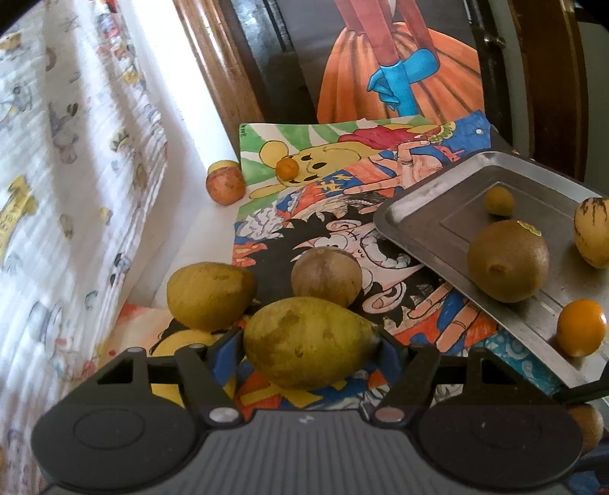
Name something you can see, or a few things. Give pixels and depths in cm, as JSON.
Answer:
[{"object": "yellow-green pear", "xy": [308, 343], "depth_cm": 12.3}]

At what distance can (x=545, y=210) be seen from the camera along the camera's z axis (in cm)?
19.2

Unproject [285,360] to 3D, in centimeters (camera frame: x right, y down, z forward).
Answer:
(-1.0, 4.3, 12.3)

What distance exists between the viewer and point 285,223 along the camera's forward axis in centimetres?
32.4

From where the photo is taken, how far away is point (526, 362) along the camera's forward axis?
0.115 m

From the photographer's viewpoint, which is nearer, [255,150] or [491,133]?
[491,133]

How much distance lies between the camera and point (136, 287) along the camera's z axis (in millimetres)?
265

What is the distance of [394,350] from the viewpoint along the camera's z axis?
0.368 feet

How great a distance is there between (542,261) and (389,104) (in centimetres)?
73.7

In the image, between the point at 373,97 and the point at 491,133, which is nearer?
the point at 491,133

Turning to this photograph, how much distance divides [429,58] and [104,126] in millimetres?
844

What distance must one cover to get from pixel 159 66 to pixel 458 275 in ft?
1.842

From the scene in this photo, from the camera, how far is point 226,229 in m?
0.367

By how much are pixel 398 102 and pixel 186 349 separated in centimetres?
83.2

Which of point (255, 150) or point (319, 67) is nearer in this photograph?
point (255, 150)

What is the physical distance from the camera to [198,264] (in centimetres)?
20.5

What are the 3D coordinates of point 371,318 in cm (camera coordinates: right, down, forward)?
(4.4, 3.6, 18.5)

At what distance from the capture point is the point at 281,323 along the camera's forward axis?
0.129 m
